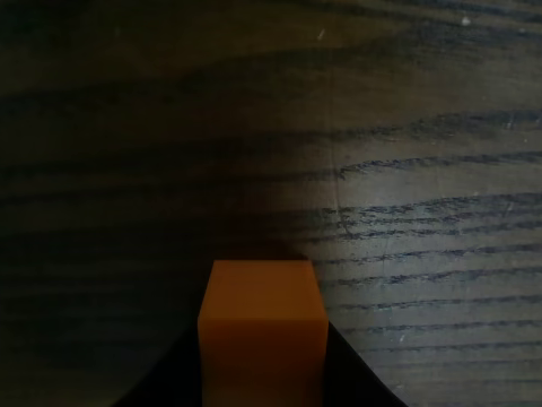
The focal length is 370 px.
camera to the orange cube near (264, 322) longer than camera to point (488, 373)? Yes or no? No
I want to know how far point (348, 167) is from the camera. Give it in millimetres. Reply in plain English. The range from the camera to point (348, 167) is 92 mm.
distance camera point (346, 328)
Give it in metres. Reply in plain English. In camera coordinates, point (346, 328) has a depth of 0.104 m.
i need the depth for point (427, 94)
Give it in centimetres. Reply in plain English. The distance between the lens and point (427, 94) is 8.8 cm.
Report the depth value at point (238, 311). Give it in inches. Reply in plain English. The camera sees point (238, 311) at a depth of 3.0 in.
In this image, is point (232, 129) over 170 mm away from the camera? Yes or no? No
